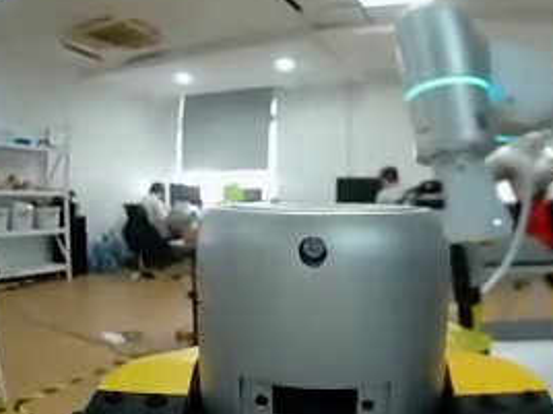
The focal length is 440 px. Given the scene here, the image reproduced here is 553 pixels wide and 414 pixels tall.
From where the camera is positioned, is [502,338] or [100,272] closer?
[502,338]

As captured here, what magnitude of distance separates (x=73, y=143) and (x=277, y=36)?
2.79 meters

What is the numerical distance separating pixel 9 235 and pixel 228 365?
4.62m

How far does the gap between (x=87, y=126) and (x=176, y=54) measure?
1.52 m

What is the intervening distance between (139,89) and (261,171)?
202.0 centimetres

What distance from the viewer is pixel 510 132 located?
1.610 feet

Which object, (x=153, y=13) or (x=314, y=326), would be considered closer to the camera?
(x=314, y=326)

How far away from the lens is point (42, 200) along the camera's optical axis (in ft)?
15.03

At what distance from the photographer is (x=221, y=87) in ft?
18.03

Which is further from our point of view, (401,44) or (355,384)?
(401,44)

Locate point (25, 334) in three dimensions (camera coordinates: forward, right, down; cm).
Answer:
(259.5, -175.5, 91.3)

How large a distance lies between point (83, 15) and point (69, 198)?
2.13m

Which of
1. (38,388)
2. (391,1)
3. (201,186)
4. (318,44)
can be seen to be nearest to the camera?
(38,388)

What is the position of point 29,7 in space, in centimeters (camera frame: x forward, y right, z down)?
(318.0, -228.3, -170.3)

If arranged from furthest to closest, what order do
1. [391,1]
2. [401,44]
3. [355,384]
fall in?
[391,1] → [401,44] → [355,384]

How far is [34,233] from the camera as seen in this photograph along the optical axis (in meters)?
4.14

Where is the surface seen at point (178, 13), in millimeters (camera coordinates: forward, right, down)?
(3619, -929, -1724)

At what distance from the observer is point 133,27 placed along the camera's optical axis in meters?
3.86

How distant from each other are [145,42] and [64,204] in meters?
2.05

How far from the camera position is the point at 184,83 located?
17.531ft

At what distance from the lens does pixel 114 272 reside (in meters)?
5.10

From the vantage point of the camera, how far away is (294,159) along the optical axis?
5.20 metres

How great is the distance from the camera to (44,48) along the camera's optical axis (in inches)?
165.15
